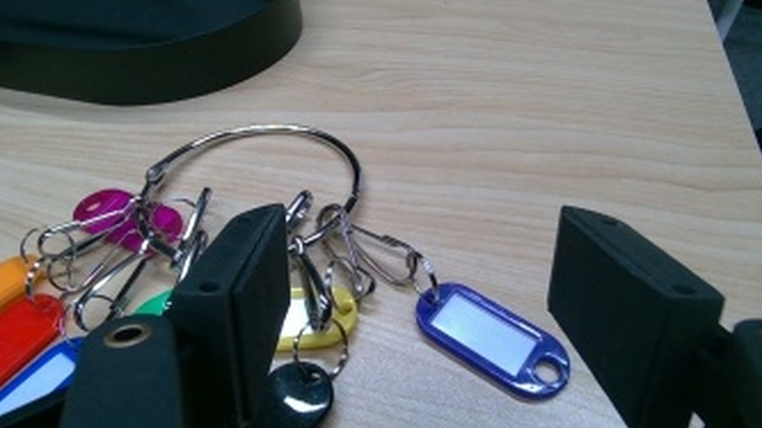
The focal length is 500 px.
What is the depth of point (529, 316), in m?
0.154
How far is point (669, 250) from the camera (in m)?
0.170
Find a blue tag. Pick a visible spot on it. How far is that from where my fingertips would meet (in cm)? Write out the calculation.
Where the fingertips would meet: at (418, 253), depth ≈ 11.2 cm
Blue tag: at (490, 339), depth ≈ 14.4 cm
Forward = object depth - fingertip depth = 14.4 - 11.2 = 3.2 cm
Right of the fingertips ≈ 2.4 cm
Down from the fingertips ≈ 2.7 cm
Distance = √(forward² + right² + down²) = √(3.2² + 2.4² + 2.7²) = 4.8 cm
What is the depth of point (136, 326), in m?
0.068
